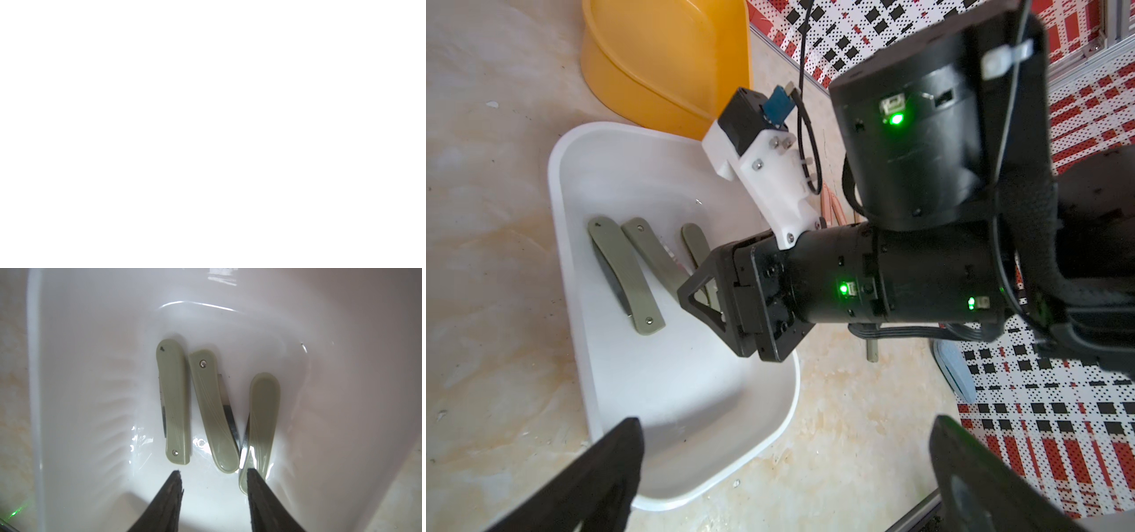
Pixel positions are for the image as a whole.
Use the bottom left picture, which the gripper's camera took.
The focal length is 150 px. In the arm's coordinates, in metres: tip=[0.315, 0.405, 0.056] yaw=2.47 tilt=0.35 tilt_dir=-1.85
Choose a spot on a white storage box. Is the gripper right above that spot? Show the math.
White storage box: at (91, 359)
Spot straight below the gripper: (217, 452)
Error right in the picture ≈ -0.076 m
Error up in the picture ≈ 0.072 m
Picture right, in the arm's axes = (cos(yaw), sin(yaw)) = (cos(2.47), sin(2.47)) = (-0.783, 0.622)
Picture up, in the arm's axes = (-sin(yaw), cos(yaw)) = (-0.622, -0.783)
Move = error right × picture right + error up × picture up = -0.076 × (-0.783, 0.622) + 0.072 × (-0.622, -0.783) = (0.015, -0.104) m
New position = tip + move = (0.315, 0.405) + (0.015, -0.104) = (0.330, 0.301) m
Length of the move = √(0.015² + (-0.104)²) = 0.105 m
Lined up (within 0.02 m)? 0.105 ≥ 0.02, so no
